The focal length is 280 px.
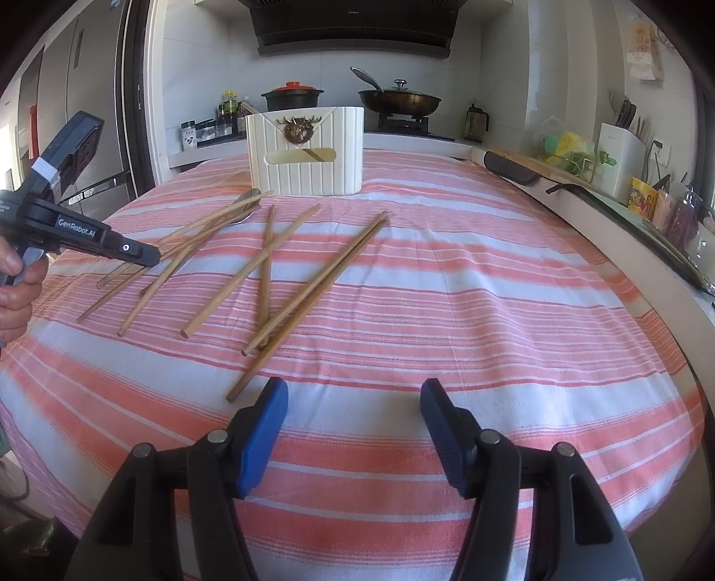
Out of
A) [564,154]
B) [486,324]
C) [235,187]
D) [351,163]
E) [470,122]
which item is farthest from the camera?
[470,122]

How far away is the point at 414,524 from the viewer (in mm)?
73

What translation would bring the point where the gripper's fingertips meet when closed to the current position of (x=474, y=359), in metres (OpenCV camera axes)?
(0.065, -0.009, 0.009)

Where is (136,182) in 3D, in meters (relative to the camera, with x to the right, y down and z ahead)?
(-0.787, -0.460, 0.684)

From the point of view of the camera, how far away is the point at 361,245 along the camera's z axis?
0.24 metres

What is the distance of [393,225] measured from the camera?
275 mm

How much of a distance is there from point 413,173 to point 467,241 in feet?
0.90

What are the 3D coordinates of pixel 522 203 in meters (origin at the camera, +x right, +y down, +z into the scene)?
(0.299, -0.186, 0.392)

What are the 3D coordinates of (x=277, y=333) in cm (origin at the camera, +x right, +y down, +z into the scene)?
(-4.3, 1.4, 15.1)

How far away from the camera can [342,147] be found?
1.009 ft

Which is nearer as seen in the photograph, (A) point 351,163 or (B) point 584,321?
(B) point 584,321

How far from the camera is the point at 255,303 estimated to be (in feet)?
0.57

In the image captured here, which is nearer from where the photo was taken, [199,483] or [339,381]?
[199,483]

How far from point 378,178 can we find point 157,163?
0.80 meters

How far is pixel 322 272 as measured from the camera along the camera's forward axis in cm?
19.5

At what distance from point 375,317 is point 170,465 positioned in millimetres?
133

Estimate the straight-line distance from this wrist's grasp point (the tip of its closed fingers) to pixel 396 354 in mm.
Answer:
28

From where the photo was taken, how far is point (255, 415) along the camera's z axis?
0.276 ft

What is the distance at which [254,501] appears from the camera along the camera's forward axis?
0.254ft

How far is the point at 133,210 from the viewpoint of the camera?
0.37 meters

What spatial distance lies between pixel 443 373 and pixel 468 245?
6.39 inches

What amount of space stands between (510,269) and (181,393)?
26.1cm

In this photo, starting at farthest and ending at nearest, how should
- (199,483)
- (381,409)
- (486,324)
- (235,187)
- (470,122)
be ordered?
1. (470,122)
2. (235,187)
3. (486,324)
4. (381,409)
5. (199,483)

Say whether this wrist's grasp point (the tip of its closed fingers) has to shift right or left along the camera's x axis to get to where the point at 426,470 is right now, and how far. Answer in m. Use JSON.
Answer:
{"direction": "right", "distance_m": 0.027}

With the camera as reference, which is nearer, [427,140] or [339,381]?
[339,381]

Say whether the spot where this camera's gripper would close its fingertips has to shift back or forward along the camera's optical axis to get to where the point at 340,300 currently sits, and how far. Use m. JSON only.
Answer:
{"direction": "forward", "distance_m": 0.048}

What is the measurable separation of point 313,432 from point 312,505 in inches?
1.27
